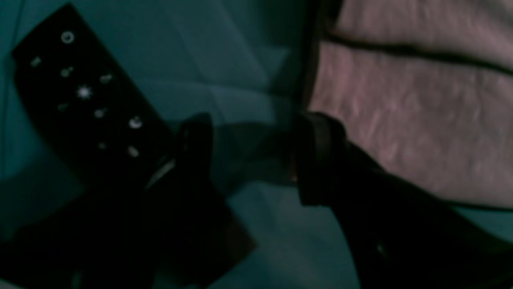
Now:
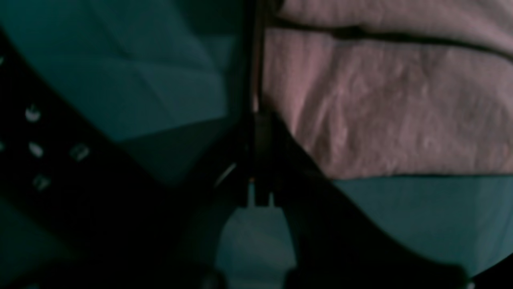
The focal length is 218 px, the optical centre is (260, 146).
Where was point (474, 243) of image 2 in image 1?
out of view
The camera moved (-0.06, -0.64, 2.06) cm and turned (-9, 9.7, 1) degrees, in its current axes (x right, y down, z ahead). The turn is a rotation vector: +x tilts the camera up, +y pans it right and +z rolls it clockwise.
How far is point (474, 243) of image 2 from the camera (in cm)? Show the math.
In image 1: out of view, so can't triangulate
Depth ~ 19.4 cm
